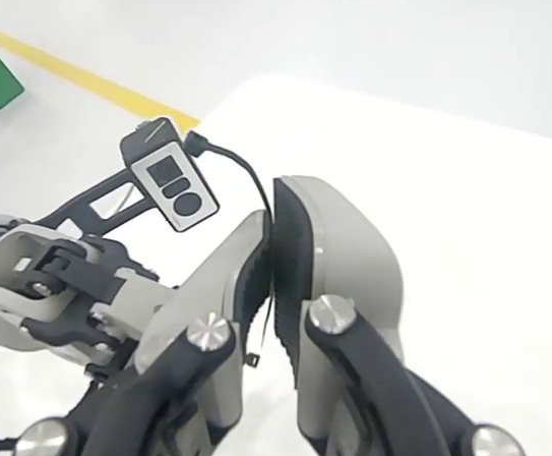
### How far is the point at x=523, y=26 from where the picture was taken? Tell me briefly.
Maybe 149.9 centimetres.

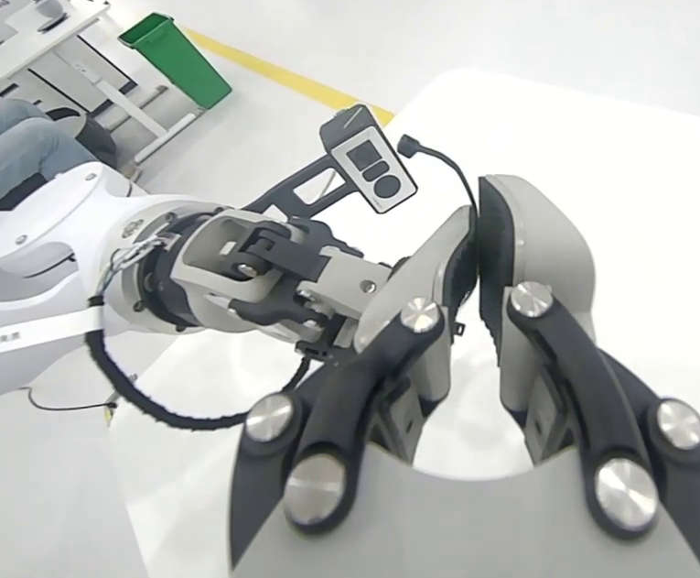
### How far is the point at x=170, y=355 from where the picture was taken? Tell me briefly.
Maybe 55.2 centimetres.

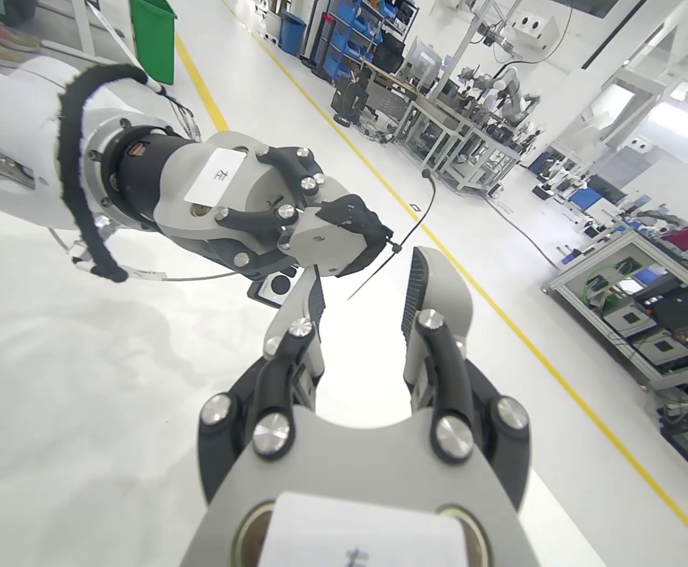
### How far is the point at x=537, y=418 from where the picture was taken? Tell me briefly.
Maybe 140.4 centimetres.

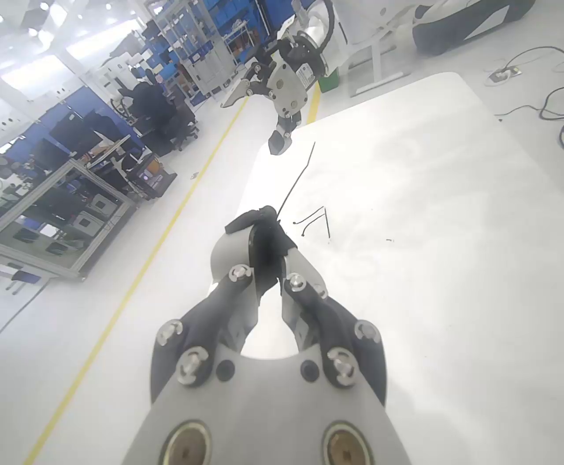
### How far is the point at x=304, y=18 from where the picture was taken? Tell me briefly.
Maybe 24.6 centimetres.

